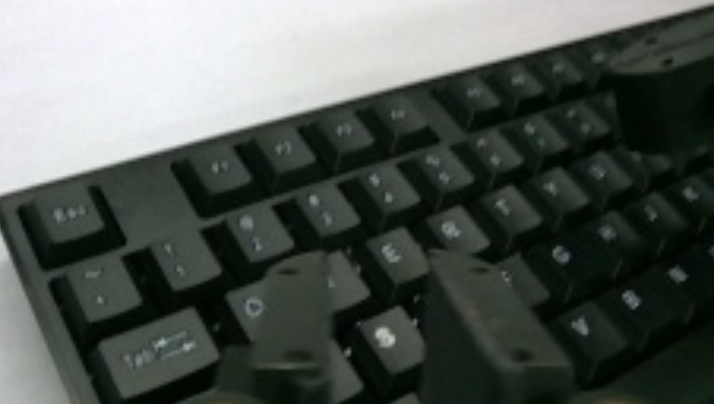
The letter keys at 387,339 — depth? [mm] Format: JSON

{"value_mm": 152}

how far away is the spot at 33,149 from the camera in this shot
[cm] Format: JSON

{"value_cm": 19.2}

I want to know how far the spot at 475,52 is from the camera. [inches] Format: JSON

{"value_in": 10.7}

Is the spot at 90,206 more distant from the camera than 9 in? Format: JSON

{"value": false}

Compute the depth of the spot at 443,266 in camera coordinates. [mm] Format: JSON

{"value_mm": 99}

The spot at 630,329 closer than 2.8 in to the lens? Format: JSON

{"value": false}

